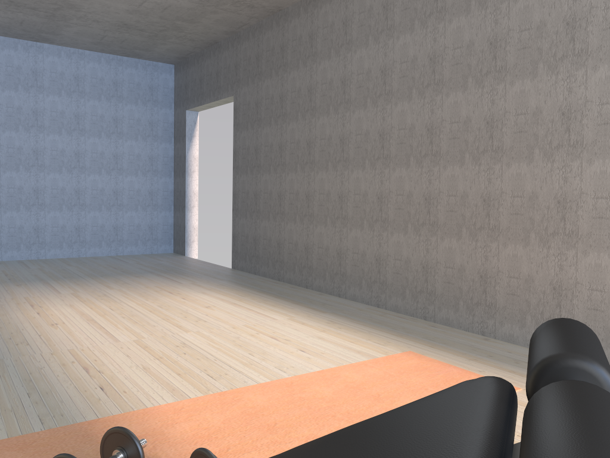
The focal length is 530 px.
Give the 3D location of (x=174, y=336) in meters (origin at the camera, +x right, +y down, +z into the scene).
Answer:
(-0.82, 0.67, 3.31)

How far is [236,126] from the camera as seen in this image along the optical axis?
620 centimetres

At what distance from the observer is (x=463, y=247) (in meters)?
3.58

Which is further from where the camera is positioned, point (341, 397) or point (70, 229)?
point (70, 229)

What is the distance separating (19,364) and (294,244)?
2.93 metres

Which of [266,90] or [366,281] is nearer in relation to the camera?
[366,281]

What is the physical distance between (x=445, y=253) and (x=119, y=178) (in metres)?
5.21

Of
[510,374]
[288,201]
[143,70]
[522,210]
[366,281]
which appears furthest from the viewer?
[143,70]

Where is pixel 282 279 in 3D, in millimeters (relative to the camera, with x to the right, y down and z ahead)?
(-230, 519, 5447)

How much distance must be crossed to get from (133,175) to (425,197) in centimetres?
496

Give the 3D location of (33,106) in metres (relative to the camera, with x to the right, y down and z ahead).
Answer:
(-3.46, -1.56, 6.72)

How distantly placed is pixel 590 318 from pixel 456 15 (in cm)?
213

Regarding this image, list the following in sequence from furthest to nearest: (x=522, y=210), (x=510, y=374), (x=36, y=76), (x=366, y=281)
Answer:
(x=36, y=76) → (x=366, y=281) → (x=522, y=210) → (x=510, y=374)

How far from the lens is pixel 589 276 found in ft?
9.50

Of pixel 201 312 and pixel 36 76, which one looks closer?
pixel 201 312

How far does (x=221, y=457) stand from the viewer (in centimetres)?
179

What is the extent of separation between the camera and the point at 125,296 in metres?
4.56

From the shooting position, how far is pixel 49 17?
574 cm

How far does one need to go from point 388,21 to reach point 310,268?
7.45 feet

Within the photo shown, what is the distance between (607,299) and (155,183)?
626 centimetres

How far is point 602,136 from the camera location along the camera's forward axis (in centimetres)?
282

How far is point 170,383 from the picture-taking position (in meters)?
2.48

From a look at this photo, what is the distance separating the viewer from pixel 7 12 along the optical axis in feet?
18.3
